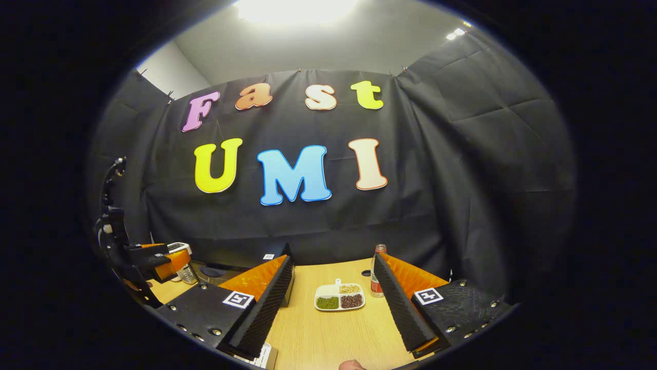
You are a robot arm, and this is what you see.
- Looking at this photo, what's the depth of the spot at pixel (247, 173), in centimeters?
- Somewhere near 73.8 centimeters.
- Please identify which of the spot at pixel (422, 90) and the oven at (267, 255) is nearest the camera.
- The oven at (267, 255), I think.
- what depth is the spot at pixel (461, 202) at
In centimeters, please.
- 60.1 centimeters.
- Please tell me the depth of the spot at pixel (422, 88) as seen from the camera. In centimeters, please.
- I'd say 74.6 centimeters.
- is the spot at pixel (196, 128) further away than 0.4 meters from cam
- yes
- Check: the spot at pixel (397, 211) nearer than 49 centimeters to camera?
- no
